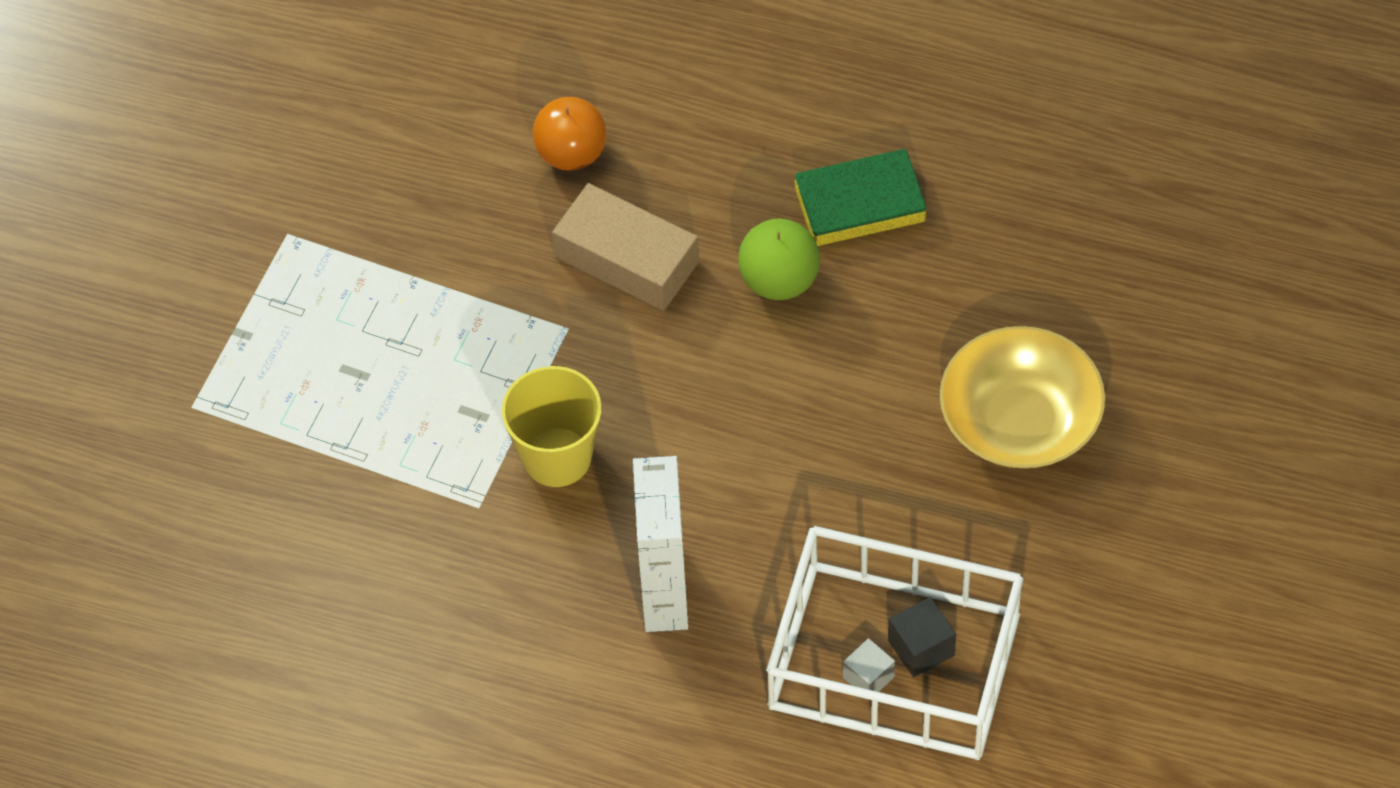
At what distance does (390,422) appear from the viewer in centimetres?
356.3

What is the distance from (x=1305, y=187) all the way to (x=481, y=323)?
0.807m

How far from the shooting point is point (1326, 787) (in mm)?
3343

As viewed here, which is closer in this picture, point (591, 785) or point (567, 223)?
point (591, 785)

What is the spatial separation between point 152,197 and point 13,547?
15.75 inches

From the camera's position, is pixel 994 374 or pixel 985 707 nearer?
pixel 985 707

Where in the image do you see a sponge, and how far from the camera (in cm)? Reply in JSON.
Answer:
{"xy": [860, 197], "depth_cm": 364.9}

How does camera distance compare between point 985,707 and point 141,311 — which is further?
point 141,311

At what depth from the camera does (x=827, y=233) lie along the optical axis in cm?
363.5

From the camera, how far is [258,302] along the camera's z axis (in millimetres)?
3636

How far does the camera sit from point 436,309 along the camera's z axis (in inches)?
142.76

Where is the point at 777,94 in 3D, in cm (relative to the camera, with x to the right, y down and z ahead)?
(7.6, -29.6, 374.5)

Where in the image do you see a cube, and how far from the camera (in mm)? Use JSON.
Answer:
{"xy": [921, 637], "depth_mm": 3382}

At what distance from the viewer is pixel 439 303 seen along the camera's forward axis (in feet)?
11.908

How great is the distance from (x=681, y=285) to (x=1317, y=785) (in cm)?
77.4

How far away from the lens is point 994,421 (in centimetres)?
354.1

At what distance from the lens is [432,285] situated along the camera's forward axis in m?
3.640

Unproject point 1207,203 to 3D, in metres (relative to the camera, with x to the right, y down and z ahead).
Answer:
(0.490, -0.184, 3.664)

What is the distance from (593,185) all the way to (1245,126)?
0.642 meters
